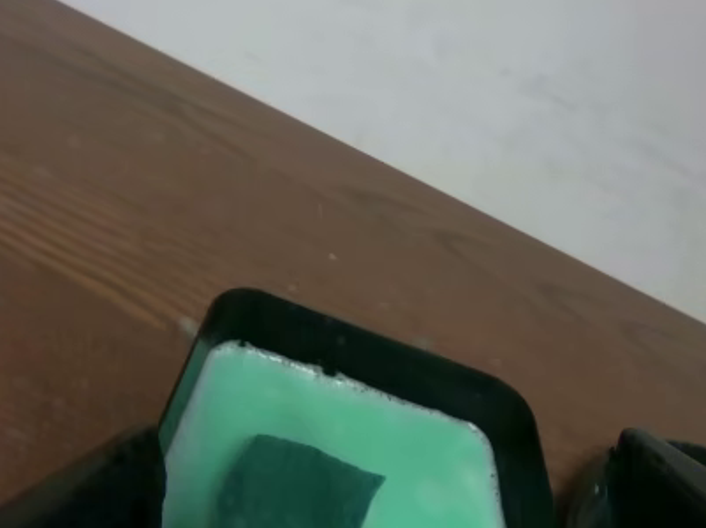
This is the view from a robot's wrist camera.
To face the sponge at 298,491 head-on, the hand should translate 1.4 inches to the left and 4.7 inches down.
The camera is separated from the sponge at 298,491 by 9.3 inches.
